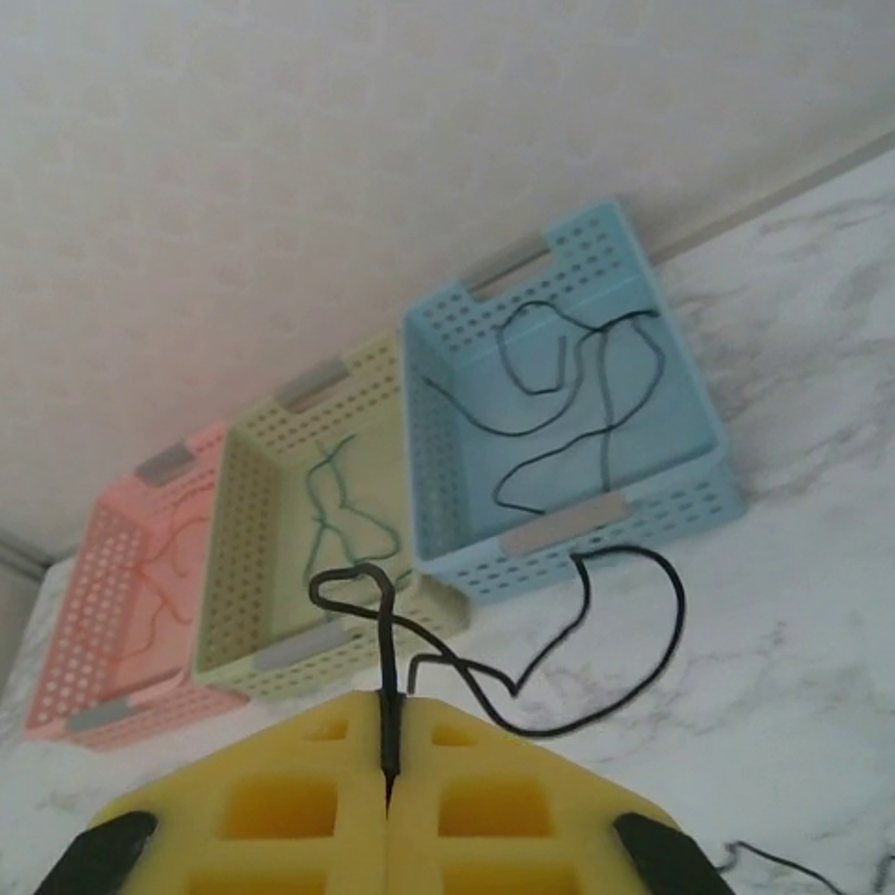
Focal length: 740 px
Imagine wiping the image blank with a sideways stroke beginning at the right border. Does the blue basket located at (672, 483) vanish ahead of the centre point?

yes

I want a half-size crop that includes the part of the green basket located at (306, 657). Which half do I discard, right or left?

right

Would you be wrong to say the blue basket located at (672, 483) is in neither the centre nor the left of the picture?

no

